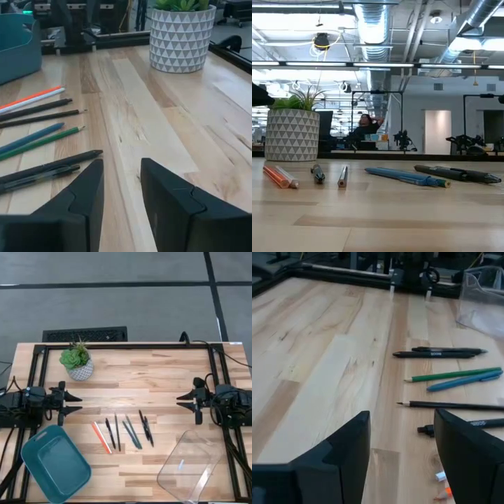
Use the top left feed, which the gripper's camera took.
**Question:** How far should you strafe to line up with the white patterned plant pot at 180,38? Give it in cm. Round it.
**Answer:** 15 right

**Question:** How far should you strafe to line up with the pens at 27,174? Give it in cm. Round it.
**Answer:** 10 left

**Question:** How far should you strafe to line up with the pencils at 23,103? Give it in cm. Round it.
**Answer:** 16 left

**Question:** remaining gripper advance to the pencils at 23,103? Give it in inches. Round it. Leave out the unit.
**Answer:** 13

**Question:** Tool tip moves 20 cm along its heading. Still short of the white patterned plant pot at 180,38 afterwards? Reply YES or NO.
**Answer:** YES

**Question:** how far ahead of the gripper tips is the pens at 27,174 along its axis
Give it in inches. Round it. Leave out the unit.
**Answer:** 5

